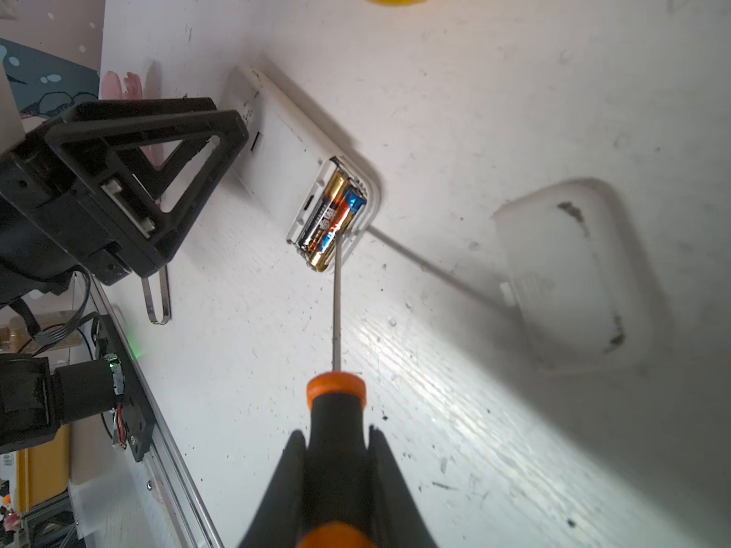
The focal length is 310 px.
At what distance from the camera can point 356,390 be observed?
91mm

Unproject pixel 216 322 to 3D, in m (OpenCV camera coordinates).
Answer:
(-0.122, 0.037, 0.240)

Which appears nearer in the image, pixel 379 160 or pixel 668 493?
pixel 668 493

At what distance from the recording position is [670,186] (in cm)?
9.3

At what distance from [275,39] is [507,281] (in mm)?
186

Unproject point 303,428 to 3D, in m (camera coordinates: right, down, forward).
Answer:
(-0.038, 0.087, 0.185)

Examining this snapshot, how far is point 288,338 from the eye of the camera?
189mm

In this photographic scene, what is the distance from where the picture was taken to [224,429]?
0.24 m

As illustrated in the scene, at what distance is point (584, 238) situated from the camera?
0.10 meters

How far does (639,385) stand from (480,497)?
6.9cm

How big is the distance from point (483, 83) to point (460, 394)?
11.2 centimetres

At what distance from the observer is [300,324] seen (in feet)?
0.60

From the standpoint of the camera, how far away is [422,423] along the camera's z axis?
140 millimetres

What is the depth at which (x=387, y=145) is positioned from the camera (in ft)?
0.47

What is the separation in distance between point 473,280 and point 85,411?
0.45m

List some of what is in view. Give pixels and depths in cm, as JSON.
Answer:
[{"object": "orange-and-black-handled screwdriver", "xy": [335, 387], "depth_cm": 8.9}, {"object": "small remote control", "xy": [276, 138], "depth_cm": 16.1}]

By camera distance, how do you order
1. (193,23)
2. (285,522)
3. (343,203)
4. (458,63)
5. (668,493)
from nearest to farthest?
(285,522) < (668,493) < (458,63) < (343,203) < (193,23)

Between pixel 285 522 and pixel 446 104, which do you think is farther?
pixel 446 104
